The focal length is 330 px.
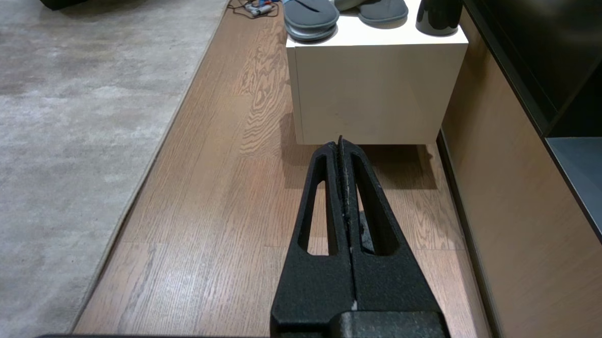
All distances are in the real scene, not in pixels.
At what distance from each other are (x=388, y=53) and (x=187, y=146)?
2.320ft

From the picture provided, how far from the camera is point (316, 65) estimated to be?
71.2cm

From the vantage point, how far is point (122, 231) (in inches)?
34.94

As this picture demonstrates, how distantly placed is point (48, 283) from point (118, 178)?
0.33m

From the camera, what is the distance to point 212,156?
1.04 m

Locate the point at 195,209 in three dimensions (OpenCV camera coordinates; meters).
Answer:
(-0.296, 0.110, 0.917)

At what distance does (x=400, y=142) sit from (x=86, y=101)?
117.5 centimetres

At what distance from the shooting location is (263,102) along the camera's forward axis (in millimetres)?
1203

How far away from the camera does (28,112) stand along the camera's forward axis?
123.7 cm

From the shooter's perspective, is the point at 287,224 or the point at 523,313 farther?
the point at 287,224

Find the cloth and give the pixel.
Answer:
[366,230]

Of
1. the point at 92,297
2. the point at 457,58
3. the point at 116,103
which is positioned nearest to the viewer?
the point at 457,58

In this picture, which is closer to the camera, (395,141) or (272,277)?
(272,277)

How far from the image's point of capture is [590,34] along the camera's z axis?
43.8 cm

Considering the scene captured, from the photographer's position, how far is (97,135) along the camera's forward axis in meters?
1.13

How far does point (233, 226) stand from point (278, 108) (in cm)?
48.8

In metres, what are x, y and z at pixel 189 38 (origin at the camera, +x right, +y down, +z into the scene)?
(-0.528, -0.614, 1.528)

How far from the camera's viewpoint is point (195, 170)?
100.9 centimetres
